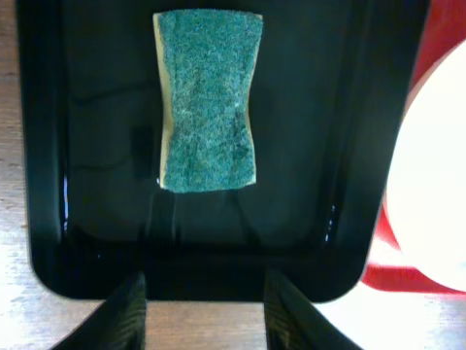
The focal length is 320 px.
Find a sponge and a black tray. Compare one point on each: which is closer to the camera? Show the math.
Sponge: at (208, 39), depth ≈ 15.0 cm
Black tray: at (203, 239), depth ≈ 21.3 cm
Comparison: 15.0 < 21.3
Closer to the camera: sponge
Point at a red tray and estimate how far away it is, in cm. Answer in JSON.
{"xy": [457, 16], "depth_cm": 18.9}
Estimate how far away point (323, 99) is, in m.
0.195
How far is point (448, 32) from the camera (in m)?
0.191
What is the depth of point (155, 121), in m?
0.189
